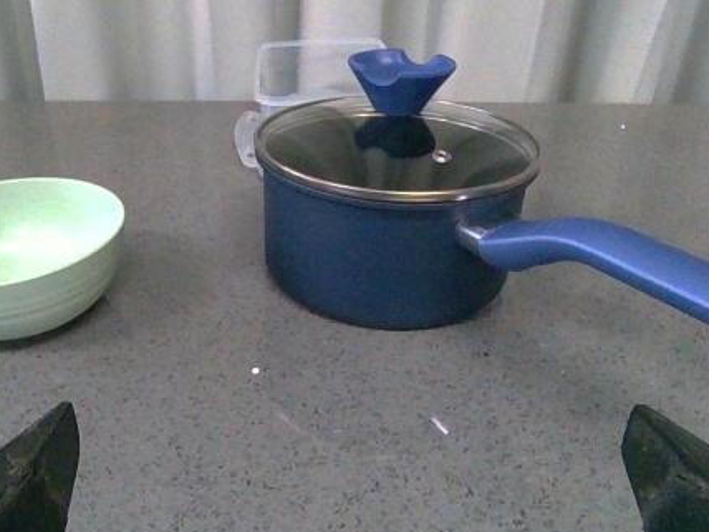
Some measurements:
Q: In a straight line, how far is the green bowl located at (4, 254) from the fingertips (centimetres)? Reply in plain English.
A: Measured at the fingertips, my distance to the green bowl is 38.8 centimetres.
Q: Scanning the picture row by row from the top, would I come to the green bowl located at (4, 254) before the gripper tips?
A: Yes.
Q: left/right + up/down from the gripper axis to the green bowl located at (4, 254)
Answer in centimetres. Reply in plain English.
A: The sideways and vertical offset from the gripper's axis to the green bowl located at (4, 254) is 19.4 centimetres left and 13.7 centimetres down.
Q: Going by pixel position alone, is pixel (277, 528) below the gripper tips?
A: Yes.
